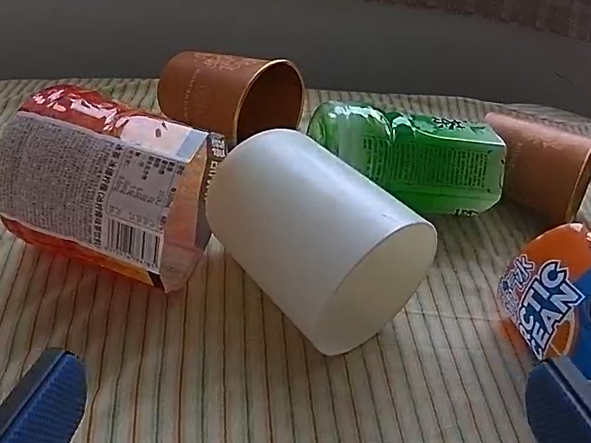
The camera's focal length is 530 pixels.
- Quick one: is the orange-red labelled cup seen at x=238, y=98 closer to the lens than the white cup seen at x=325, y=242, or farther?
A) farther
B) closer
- A
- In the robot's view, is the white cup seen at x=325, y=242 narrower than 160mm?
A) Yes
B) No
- A
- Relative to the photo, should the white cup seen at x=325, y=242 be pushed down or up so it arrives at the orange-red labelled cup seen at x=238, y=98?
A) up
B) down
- A
